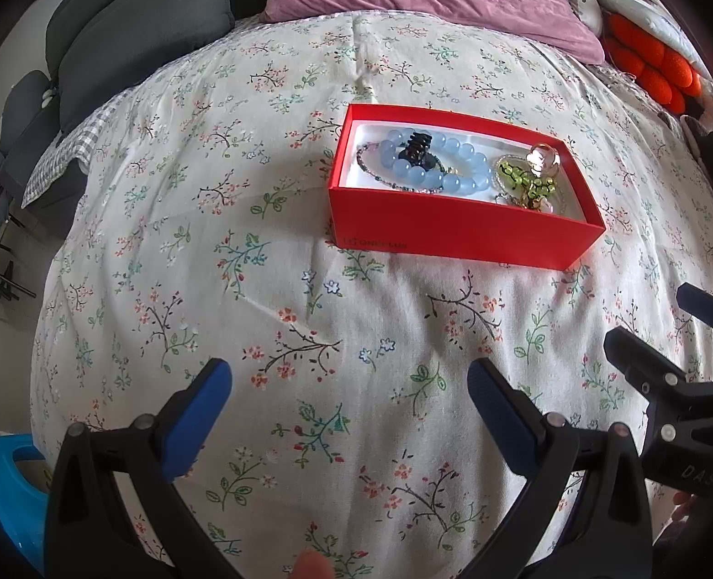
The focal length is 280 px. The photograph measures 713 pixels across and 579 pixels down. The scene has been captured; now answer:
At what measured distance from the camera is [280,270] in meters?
0.178

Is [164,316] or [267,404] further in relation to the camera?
[164,316]

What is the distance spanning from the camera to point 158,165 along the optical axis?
0.874ft

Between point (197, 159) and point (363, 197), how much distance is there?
212mm

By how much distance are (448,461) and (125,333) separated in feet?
0.825

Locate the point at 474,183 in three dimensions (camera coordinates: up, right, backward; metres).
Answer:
(0.065, 0.074, -0.156)

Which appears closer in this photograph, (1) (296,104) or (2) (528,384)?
(2) (528,384)

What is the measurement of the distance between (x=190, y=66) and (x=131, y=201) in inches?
11.57

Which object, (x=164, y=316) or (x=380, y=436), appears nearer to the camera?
(x=380, y=436)

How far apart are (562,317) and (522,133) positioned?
0.141 m

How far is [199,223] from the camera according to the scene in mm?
200

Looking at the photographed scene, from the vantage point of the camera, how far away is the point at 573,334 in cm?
15.4

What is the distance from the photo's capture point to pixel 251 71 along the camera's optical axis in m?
0.269

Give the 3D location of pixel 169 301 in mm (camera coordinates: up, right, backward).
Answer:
(-10, -140, -177)

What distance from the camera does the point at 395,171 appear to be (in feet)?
0.529

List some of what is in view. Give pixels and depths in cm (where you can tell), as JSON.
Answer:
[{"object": "blue bead bracelet", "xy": [414, 171]}, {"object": "red box", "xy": [460, 228], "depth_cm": 15.0}]

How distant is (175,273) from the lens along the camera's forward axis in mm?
187

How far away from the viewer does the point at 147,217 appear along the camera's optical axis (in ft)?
0.724
